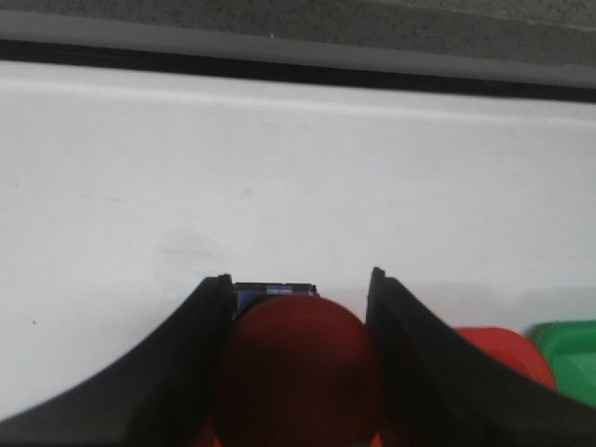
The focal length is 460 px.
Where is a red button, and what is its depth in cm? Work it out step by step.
Location: (298, 372)
Edges: (214, 371), (381, 371)
Span in pixels = 381 - 214 = 167 px
Physical span ~ 3.6 cm
Distance from the camera = focal length * physical span / span in pixels = 460 * 3.6 / 167 = 9.9 cm
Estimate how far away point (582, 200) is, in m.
0.36
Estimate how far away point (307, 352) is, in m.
0.10
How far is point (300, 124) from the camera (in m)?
0.33
